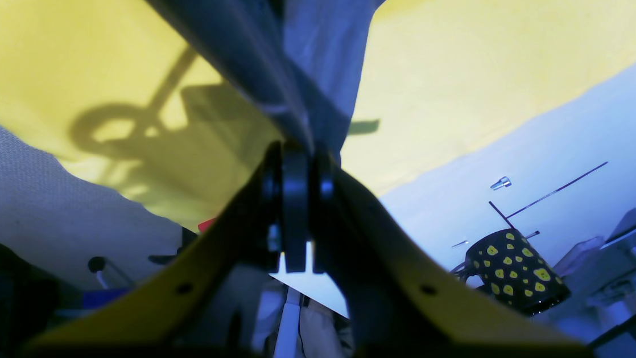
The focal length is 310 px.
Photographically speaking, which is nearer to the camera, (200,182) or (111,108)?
(111,108)

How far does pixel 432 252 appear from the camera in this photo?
0.43m

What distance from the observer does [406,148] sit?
9.77 inches

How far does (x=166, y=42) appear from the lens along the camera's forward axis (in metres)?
0.14

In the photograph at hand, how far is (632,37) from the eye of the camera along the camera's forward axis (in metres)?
0.22

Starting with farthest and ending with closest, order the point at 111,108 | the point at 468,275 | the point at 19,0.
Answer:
the point at 468,275 → the point at 111,108 → the point at 19,0

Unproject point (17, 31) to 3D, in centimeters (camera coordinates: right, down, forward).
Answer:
(-12.5, -6.2, 12.2)

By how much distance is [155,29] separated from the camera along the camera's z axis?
0.14m

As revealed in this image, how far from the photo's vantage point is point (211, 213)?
0.25 metres

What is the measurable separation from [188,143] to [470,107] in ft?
0.65

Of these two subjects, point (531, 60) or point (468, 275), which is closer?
point (531, 60)

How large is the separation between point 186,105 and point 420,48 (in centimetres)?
13.5

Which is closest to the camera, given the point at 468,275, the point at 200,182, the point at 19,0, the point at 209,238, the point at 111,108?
the point at 209,238

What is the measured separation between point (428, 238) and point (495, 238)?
107 mm

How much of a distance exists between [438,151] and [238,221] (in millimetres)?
221

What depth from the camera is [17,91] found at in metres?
0.14

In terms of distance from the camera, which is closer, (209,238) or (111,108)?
(209,238)

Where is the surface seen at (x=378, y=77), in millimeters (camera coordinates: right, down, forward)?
(35, -60, 187)

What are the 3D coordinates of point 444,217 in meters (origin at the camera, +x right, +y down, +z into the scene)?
(0.143, 0.044, 0.363)

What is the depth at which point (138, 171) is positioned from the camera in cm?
19.5

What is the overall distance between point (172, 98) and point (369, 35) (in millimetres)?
110

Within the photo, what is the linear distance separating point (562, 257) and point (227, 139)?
67.7 centimetres

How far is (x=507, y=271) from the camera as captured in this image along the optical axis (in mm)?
412
